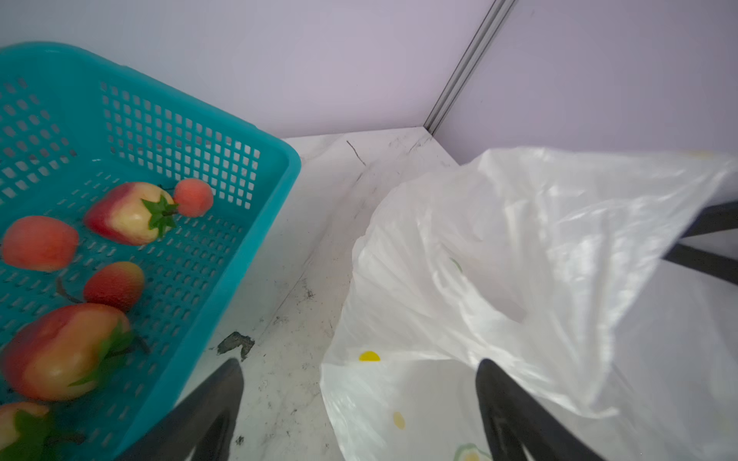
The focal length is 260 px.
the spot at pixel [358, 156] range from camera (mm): 513
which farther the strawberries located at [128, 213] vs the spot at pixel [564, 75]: spot at pixel [564, 75]
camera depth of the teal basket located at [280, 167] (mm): 280
